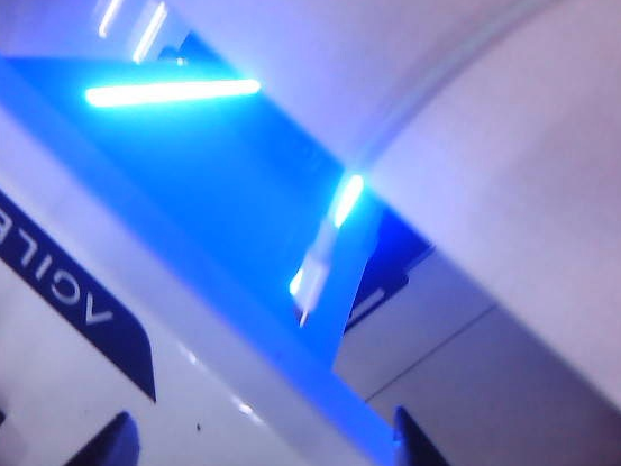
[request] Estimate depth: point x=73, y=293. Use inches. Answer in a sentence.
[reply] Point x=73, y=293 has a depth from the camera of 7.7 in.
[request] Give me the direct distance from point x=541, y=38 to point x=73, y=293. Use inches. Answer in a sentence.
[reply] The straight-line distance between point x=541, y=38 and point x=73, y=293 is 7.0 in.
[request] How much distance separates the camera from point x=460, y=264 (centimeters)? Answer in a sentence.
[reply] Measured from the camera, point x=460, y=264 is 14.0 cm away.
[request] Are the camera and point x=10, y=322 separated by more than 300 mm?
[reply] nope
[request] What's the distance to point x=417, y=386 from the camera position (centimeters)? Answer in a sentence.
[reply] Measured from the camera, point x=417, y=386 is 114.2 cm away.
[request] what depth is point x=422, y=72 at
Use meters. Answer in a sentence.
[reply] The camera sees point x=422, y=72 at a depth of 0.124 m.
